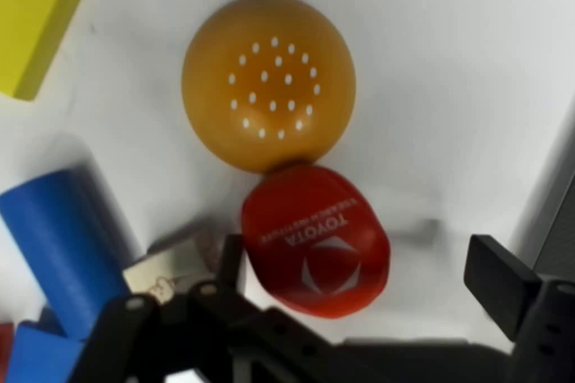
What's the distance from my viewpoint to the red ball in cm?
14.3
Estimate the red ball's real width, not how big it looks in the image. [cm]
4.8
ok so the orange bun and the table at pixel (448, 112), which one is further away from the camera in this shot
table
